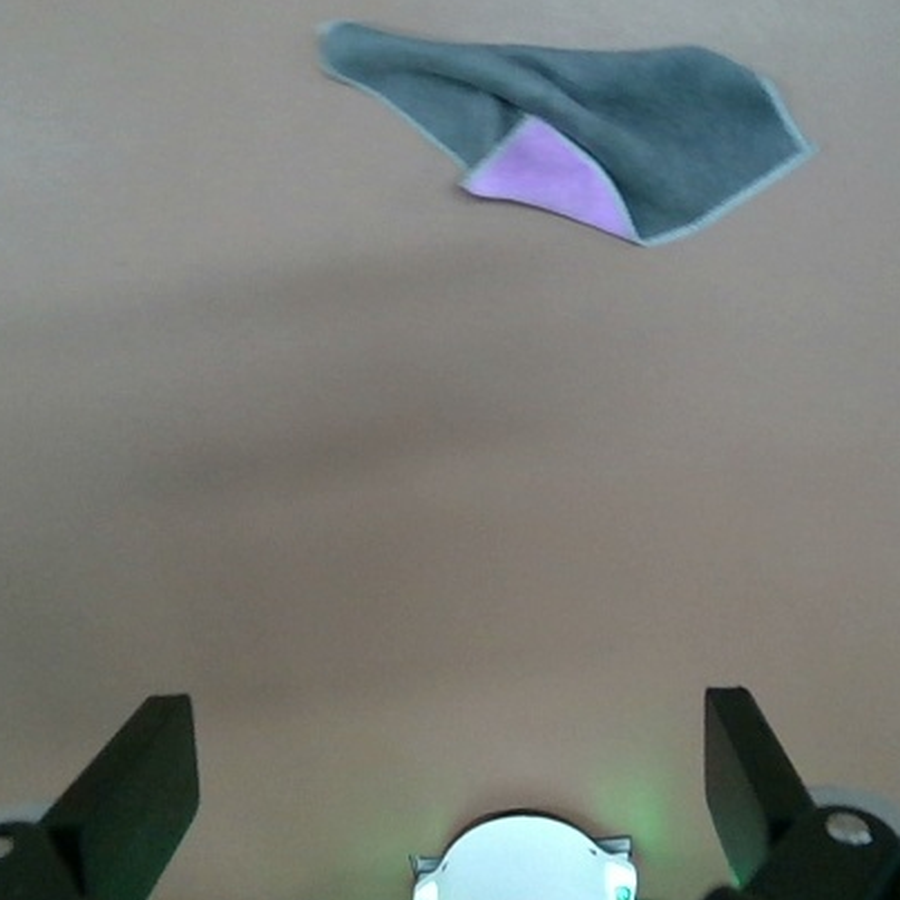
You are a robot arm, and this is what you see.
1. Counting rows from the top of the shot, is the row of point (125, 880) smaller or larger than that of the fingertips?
larger
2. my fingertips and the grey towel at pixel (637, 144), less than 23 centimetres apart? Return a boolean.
false
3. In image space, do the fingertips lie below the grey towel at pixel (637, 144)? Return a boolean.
true
